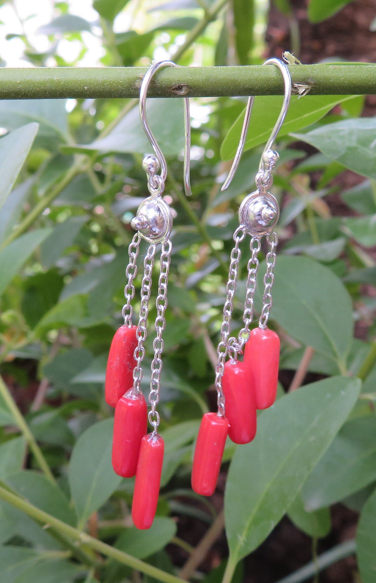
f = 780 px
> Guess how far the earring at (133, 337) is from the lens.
10.6 cm
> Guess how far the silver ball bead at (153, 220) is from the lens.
10.1 cm
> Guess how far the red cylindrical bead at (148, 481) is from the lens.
10.3 cm
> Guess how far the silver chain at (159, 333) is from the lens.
10.3 cm
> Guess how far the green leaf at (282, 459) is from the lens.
11.7 cm
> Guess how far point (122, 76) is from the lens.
9.3 cm
